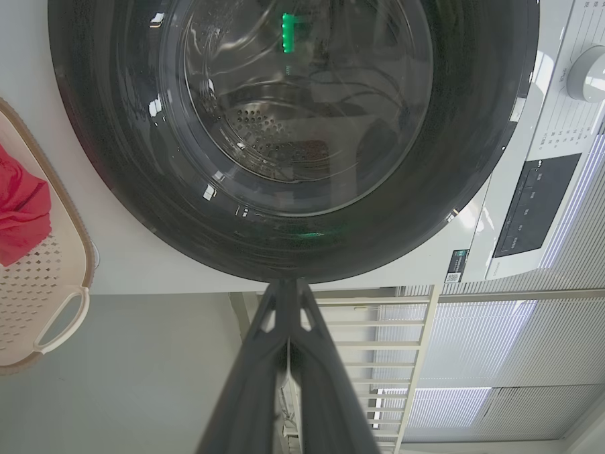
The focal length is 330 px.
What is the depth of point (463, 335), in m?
1.885
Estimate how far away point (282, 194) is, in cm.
44.3
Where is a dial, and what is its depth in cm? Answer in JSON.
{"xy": [595, 72], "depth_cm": 31.8}
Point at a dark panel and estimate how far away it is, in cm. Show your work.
Pixel: (535, 205)
Opposite edges: (513, 254), (553, 157)
Apparent span = sqrt((553 - 513)^2 + (254 - 157)^2) = 105 px
Real span ≈ 14.2 cm
Depth = focal length * real span / apparent span = 330 * 14.2 / 105 = 44.6 cm
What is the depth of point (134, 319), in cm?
79.3
